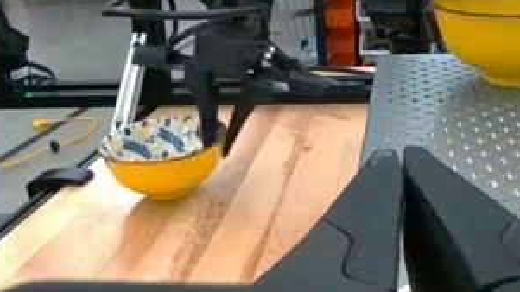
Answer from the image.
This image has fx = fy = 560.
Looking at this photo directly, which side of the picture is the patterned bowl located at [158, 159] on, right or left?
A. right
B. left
B

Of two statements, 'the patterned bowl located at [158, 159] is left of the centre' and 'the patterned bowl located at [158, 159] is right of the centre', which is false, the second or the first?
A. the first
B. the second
B

